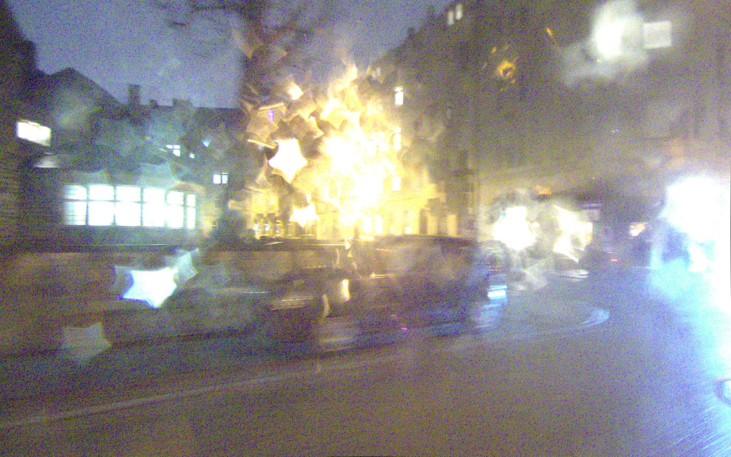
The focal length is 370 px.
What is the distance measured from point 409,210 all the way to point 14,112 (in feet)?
82.1

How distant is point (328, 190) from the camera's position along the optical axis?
44692 mm

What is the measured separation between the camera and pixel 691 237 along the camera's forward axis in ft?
54.2

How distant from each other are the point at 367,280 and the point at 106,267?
479cm

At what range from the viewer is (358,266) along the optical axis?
4.75 meters

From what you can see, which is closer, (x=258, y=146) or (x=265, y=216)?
(x=258, y=146)

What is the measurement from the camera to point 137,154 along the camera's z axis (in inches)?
993

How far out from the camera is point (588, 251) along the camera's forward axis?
15.6m

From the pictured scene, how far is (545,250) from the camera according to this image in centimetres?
2005

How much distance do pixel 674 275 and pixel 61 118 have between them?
36.8m

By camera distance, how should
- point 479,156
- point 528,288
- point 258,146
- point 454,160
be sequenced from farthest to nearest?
point 454,160 > point 479,156 > point 258,146 > point 528,288

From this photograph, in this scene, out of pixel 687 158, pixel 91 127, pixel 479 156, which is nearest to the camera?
pixel 687 158

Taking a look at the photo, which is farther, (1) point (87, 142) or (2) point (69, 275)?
(1) point (87, 142)

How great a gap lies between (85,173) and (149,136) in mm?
17313

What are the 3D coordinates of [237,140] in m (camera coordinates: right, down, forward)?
(-4.06, -2.71, 11.65)

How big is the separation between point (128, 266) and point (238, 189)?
5348 mm

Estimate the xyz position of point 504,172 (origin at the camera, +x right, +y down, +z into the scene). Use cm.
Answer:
(821, -341, 2260)

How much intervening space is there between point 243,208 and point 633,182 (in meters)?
16.2

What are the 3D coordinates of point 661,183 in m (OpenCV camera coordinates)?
(12.60, -1.98, 16.11)

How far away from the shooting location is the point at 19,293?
583 centimetres

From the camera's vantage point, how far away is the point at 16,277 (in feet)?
19.5

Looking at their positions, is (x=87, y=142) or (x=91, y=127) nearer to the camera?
(x=87, y=142)

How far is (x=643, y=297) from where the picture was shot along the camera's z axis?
9.25 meters
